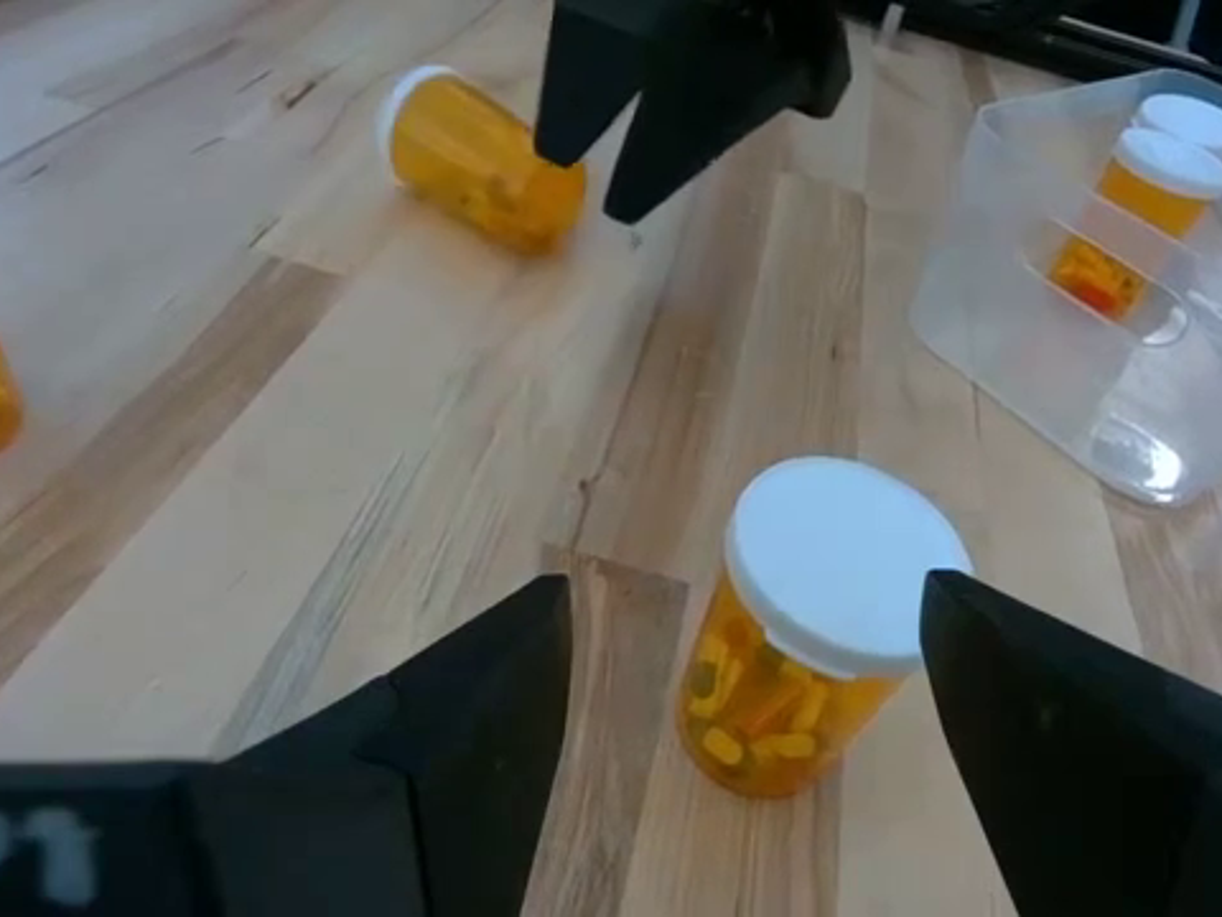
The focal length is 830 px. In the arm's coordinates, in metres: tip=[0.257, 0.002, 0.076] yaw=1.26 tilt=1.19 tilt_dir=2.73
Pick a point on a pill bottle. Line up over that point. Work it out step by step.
Pill bottle: pixel (808, 653)
Where the gripper would land: (629, 879)
Offset right in the picture ~ 0.019 m
Offset up in the picture ~ 0.016 m
Picture right, in the arm's axes = (cos(yaw), sin(yaw)) = (cos(1.26), sin(1.26)) = (0.306, 0.952)
Picture up, in the arm's axes = (-sin(yaw), cos(yaw)) = (-0.952, 0.306)
Move = offset right * picture right + offset up * picture up = 0.019 * (0.306, 0.952) + 0.016 * (-0.952, 0.306) = (-0.009, 0.023) m
Target = tip + move = (0.257, 0.002) + (-0.009, 0.023) = (0.248, 0.025) m
Length of the move = sqrt((-0.009)**2 + 0.023**2) = 0.025 m
Already lined up (within 0.02 m)? 0.025 >= 0.02, so no
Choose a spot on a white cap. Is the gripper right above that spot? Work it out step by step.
White cap: pixel (841, 536)
Where the gripper would land: (629, 879)
Offset right in the picture ~ 0.026 m
Offset up in the picture ~ 0.038 m
Picture right, in the arm's axes = (cos(yaw), sin(yaw)) = (cos(1.26), sin(1.26)) = (0.306, 0.952)
Picture up, in the arm's axes = (-sin(yaw), cos(yaw)) = (-0.952, 0.306)
Move = offset right * picture right + offset up * picture up = 0.026 * (0.306, 0.952) + 0.038 * (-0.952, 0.306) = (-0.028, 0.036) m
Target = tip + move = (0.257, 0.002) + (-0.028, 0.036) = (0.229, 0.038) m
Length of the move = sqrt((-0.028)**2 + 0.036**2) = 0.046 m
Lined up (within 0.02 m)? 0.046 >= 0.02, so no
